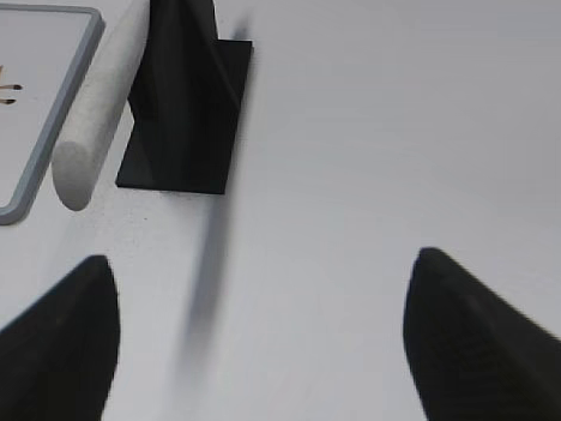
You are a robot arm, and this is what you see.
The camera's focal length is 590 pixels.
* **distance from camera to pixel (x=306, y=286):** 0.368 metres
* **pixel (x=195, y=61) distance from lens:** 0.400 metres
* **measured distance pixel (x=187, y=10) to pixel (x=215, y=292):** 0.179 metres
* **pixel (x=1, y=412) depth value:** 0.072 metres
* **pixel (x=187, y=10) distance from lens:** 0.368 metres
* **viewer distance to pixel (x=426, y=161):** 0.417 metres
